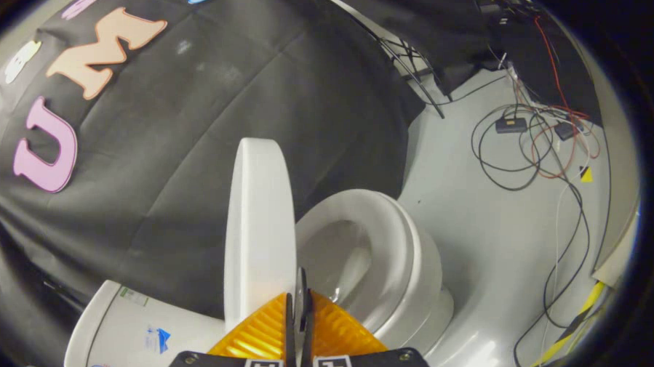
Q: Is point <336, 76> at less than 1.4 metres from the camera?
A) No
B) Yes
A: B
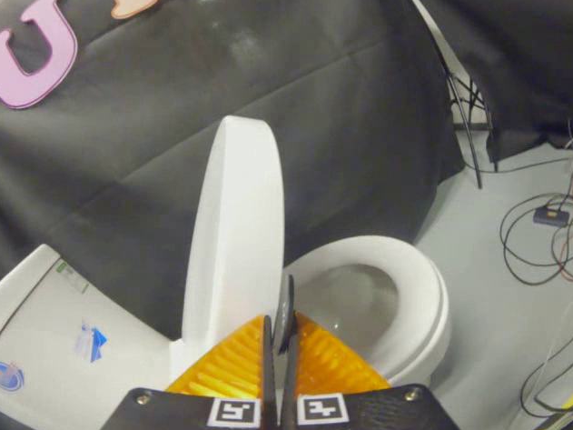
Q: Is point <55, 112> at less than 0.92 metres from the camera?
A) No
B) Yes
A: B
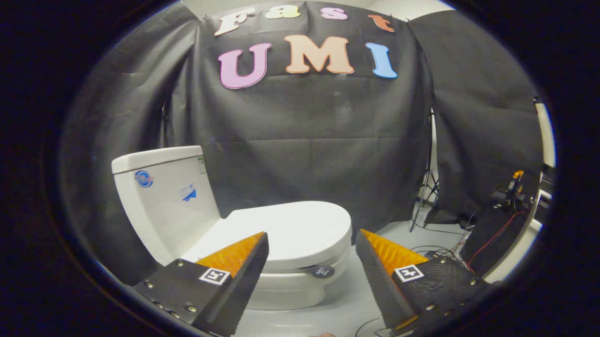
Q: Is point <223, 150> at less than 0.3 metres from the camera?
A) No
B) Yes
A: A
